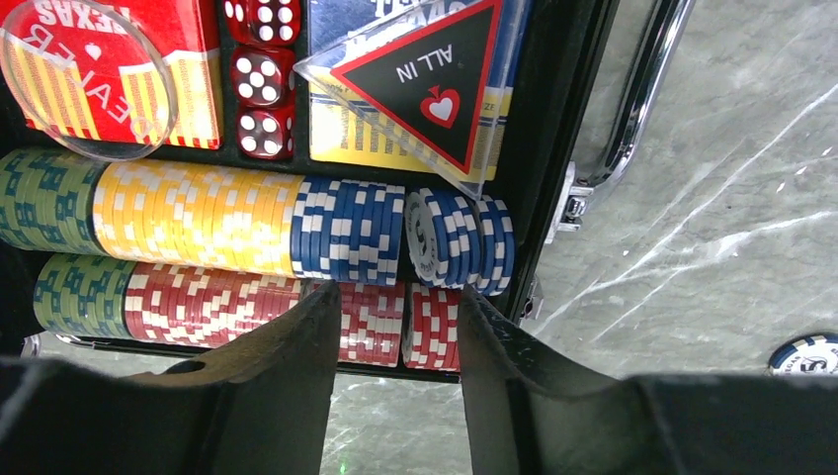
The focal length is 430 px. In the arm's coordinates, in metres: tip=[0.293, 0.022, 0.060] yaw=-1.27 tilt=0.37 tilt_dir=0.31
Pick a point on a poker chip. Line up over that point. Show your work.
Poker chip: pixel (82, 281)
Spot straight below the gripper: (401, 279)
Offset right in the image ≈ -0.126 m
Offset up in the image ≈ -0.008 m
Image right, in the arm's axes = (cos(yaw), sin(yaw)) = (cos(-1.27), sin(-1.27)) = (0.296, -0.955)
Image up, in the arm's axes = (-sin(yaw), cos(yaw)) = (0.955, 0.296)
Move = offset right × image right + offset up × image up = -0.126 × (0.296, -0.955) + (-0.008) × (0.955, 0.296) = (-0.045, 0.118) m
Goal = tip + move = (0.293, 0.022) + (-0.045, 0.118) = (0.248, 0.140) m
Length of the move = √((-0.045)² + 0.118²) = 0.126 m
Lined up before the move (within 0.02 m)? 0.126 ≥ 0.02, so no
